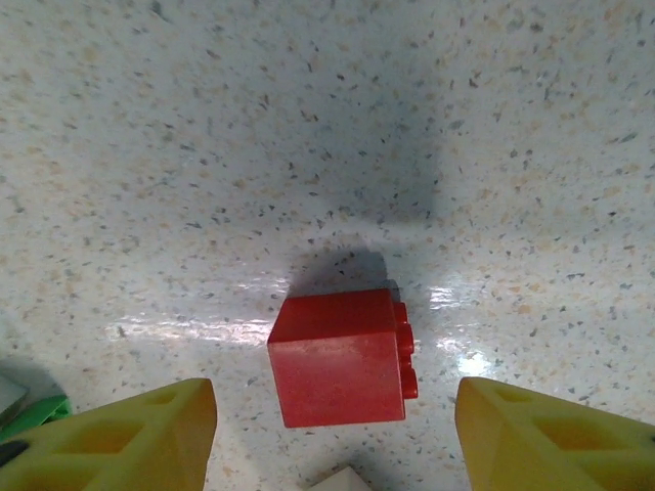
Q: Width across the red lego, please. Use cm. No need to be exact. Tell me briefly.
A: The real-world width of the red lego is close to 4 centimetres.
